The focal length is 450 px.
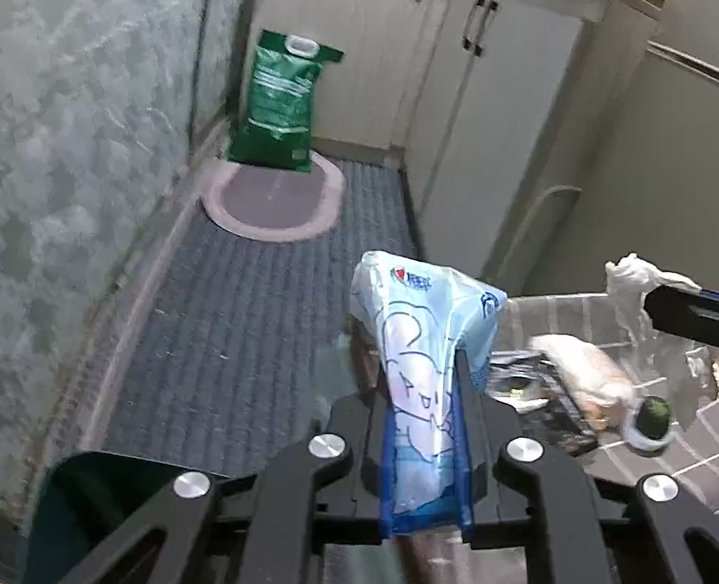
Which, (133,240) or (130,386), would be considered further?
(133,240)

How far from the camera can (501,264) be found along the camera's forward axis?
2.264 feet

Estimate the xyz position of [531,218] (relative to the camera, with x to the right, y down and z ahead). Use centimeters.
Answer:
(25.4, -10.8, 62.4)

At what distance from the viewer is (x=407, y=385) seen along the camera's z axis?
10.2 cm

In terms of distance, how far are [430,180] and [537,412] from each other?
3.114 ft

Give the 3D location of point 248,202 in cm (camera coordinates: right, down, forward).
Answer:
(-30.8, -23.6, 117.9)

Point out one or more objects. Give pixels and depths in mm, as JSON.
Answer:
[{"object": "white cup", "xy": [650, 418], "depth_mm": 235}, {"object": "crumpled light-blue-and-white printed plastic wrapper", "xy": [420, 341], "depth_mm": 111}, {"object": "pale tan crumpled wad", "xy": [588, 371], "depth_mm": 256}]

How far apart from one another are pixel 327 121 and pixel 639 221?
1.181 m

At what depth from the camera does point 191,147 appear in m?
1.010

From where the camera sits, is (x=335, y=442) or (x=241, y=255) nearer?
(x=335, y=442)

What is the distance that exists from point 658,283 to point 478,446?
11.9 centimetres

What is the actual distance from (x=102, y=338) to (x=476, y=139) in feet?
2.515

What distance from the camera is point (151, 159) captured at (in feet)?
2.484

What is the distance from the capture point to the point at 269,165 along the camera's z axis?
4.417 feet

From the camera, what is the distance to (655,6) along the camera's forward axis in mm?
411

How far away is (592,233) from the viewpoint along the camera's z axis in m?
0.531

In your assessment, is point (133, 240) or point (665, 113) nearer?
point (665, 113)

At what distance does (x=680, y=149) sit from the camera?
36.4 centimetres
